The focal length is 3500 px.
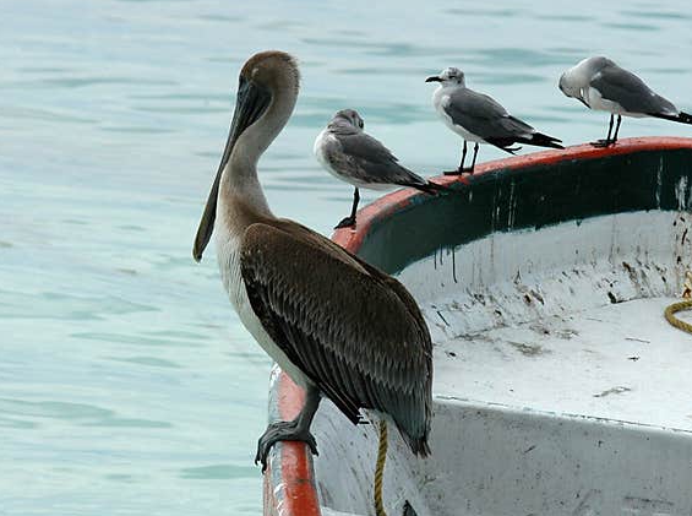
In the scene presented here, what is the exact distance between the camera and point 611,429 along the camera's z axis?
968 cm

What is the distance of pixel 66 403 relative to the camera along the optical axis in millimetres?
15563

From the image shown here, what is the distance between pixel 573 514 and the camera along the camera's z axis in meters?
9.97

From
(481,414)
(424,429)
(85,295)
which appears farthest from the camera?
(85,295)

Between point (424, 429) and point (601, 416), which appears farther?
point (601, 416)

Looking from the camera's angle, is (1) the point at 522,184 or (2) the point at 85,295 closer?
(1) the point at 522,184

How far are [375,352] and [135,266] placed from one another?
11230mm

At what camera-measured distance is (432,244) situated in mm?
12193

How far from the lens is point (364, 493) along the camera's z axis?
30.8 feet

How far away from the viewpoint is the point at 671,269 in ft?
44.4

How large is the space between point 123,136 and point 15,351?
8670 mm

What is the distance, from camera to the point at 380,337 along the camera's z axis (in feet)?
26.2

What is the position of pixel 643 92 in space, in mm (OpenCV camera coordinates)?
(1135, -630, 13330)

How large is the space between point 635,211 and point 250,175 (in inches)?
206

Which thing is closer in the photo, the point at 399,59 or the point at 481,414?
the point at 481,414

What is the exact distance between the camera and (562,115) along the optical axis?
28.4 meters

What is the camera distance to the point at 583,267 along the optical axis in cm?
1327

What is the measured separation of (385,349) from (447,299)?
4.27 metres

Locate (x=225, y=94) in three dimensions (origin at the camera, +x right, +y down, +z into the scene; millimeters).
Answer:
(-977, -1327, 28501)

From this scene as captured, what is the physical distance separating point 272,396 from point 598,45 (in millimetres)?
26490

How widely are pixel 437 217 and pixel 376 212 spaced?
2.53 feet

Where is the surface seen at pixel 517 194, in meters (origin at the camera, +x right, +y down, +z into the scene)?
(0.63, -0.23, 12.87)

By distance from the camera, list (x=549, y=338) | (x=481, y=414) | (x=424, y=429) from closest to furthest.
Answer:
(x=424, y=429) → (x=481, y=414) → (x=549, y=338)
